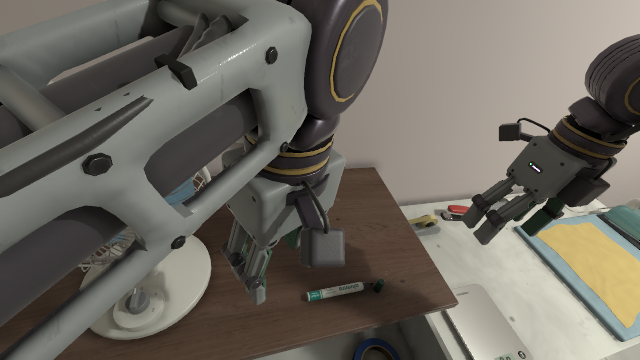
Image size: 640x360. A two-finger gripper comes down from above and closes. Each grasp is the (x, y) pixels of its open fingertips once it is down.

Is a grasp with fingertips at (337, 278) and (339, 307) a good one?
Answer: Yes

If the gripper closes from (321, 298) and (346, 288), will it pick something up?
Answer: No

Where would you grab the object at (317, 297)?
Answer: [[341, 280], [346, 300]]

